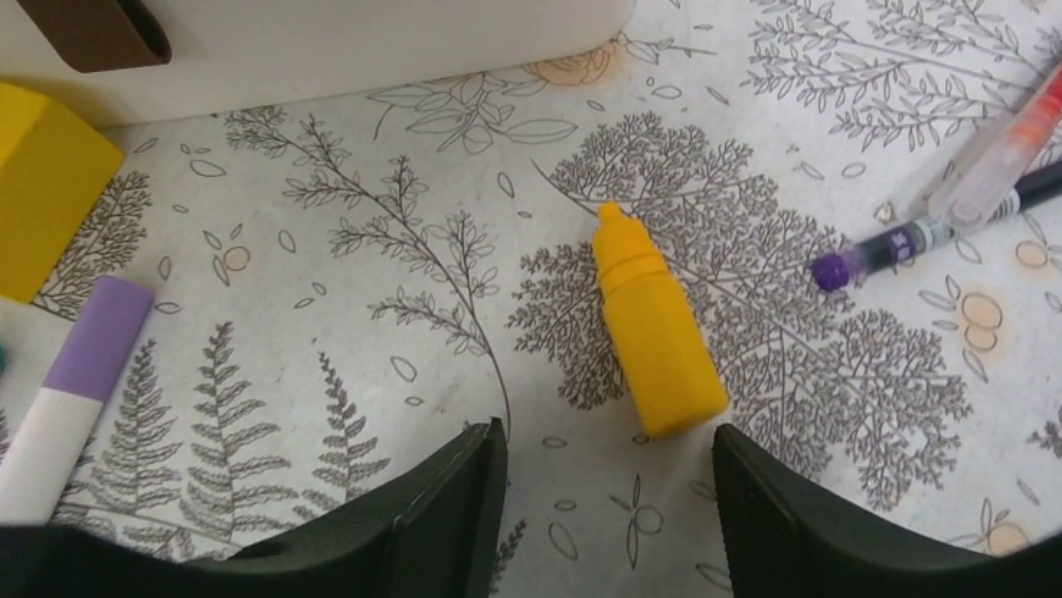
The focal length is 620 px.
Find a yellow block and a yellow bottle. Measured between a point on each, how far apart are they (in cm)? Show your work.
Yellow block: pixel (61, 162), depth ≈ 16.2 cm
Yellow bottle: pixel (676, 388), depth ≈ 14.2 cm
Offset across the image ≈ 17.1 cm
Depth offset = 16.2 − 14.2 = 2.0 cm
Distance = √(offset across the image² + depth offset²) = √(17.1² + 2.0²) = 17.2 cm
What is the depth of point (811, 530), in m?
0.081
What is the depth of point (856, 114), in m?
0.185
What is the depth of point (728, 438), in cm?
12.9
